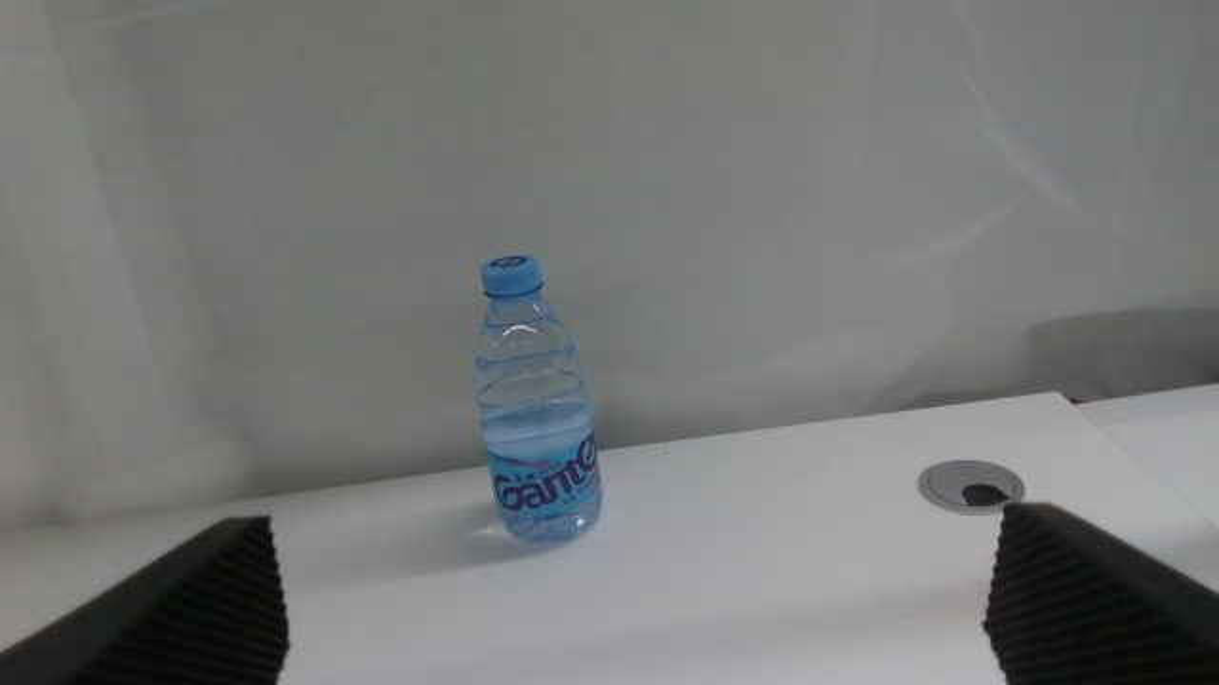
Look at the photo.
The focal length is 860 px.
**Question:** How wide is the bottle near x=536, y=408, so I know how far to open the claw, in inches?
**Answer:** 2.4

